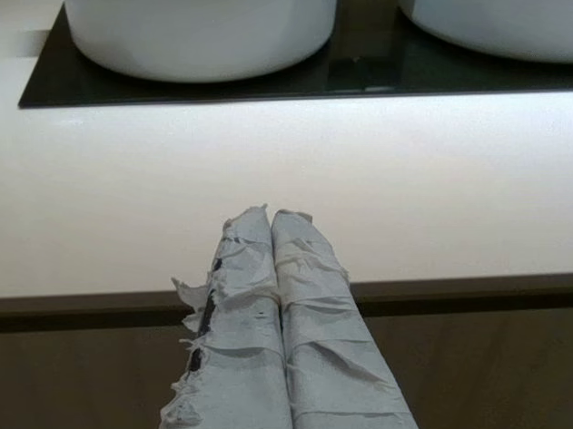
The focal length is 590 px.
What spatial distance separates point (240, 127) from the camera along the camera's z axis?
58.8 cm

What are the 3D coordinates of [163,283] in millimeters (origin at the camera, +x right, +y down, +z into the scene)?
(-87, 49, 409)

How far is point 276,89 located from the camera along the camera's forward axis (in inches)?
25.73

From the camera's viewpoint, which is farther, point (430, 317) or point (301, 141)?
point (301, 141)

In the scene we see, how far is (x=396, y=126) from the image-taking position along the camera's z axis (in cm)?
60.4

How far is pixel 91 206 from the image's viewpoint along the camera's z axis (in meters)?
0.478

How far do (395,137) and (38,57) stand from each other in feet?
1.405

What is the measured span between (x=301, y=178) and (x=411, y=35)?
1.140ft

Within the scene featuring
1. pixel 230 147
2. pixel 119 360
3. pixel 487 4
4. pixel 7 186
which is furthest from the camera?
pixel 487 4

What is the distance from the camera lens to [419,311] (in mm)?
455

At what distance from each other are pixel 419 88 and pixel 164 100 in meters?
0.272

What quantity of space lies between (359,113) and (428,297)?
0.762ft

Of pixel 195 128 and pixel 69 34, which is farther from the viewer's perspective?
pixel 69 34

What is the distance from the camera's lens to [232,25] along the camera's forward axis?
601 mm

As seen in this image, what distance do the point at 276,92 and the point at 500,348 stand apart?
1.115 feet

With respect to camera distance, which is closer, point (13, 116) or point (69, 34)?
point (13, 116)

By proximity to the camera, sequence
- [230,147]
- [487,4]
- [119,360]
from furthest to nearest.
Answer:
[487,4] > [230,147] > [119,360]

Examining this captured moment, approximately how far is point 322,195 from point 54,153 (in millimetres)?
249

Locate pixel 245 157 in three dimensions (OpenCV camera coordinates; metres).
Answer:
(-0.038, -0.051, 0.547)

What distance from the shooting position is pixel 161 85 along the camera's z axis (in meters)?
0.651

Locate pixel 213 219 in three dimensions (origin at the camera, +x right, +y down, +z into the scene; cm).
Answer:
(-5.8, 0.5, 47.1)

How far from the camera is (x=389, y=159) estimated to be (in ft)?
1.824

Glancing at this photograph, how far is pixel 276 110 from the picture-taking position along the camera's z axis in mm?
617
